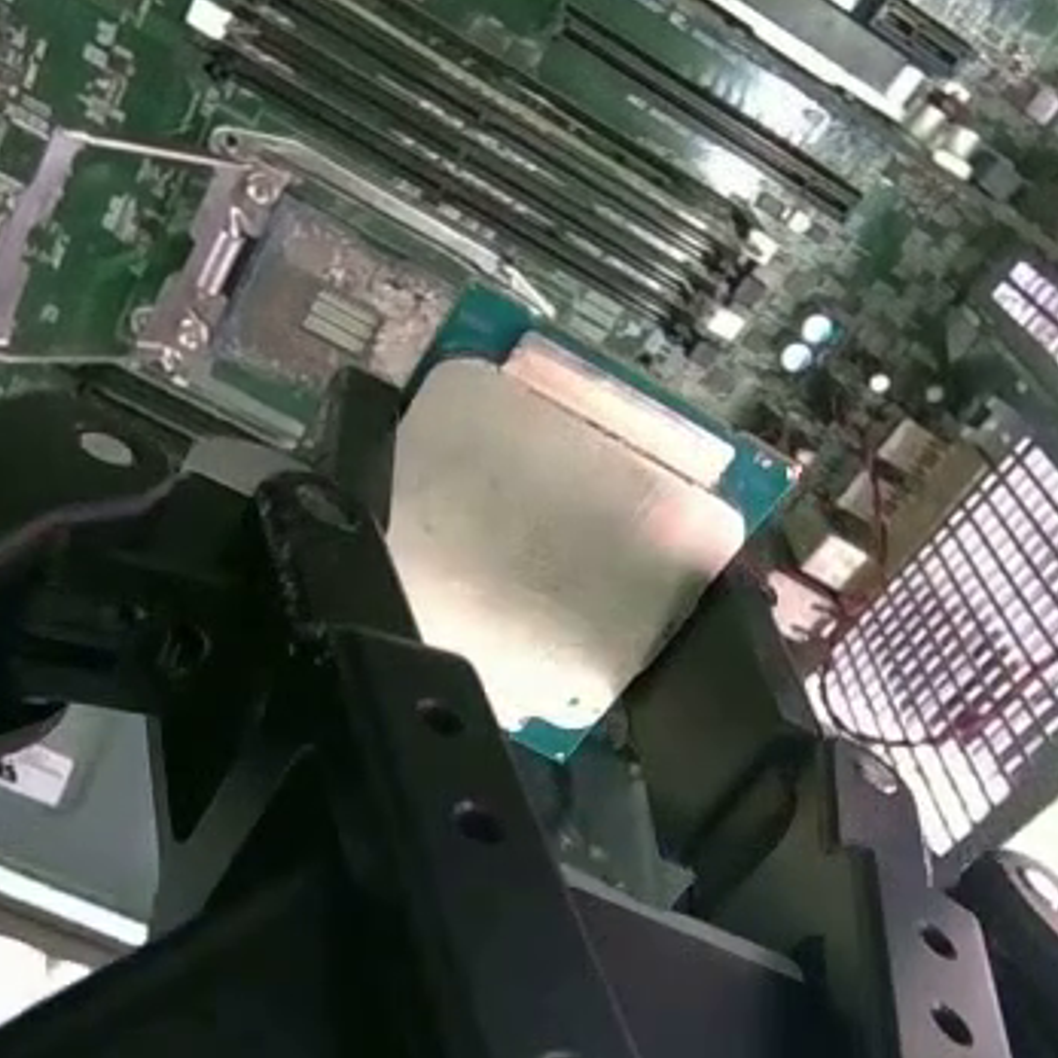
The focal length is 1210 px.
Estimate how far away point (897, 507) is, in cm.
34.5
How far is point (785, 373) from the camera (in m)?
0.34
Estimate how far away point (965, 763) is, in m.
0.27
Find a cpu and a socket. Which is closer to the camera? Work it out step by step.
Cpu: pixel (538, 544), depth ≈ 14.8 cm
Socket: pixel (306, 318), depth ≈ 33.5 cm
Compare the depths: 14.8 < 33.5
Closer: cpu
